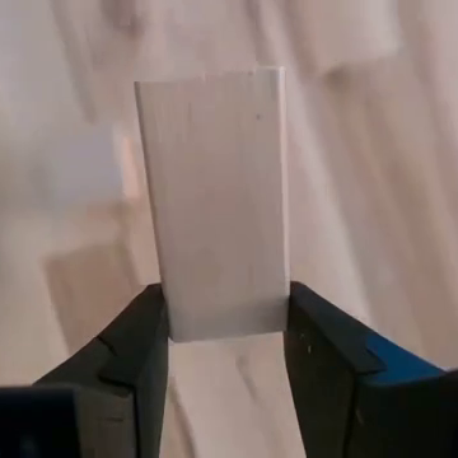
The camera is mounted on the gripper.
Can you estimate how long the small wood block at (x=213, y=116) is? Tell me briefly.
Along its longest axis, the small wood block at (x=213, y=116) measures 6 centimetres.

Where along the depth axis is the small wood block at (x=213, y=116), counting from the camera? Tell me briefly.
Looking through the camera, the small wood block at (x=213, y=116) is about 8 centimetres away.

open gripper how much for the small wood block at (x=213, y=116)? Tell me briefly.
The real width of the small wood block at (x=213, y=116) is roughly 3 centimetres.

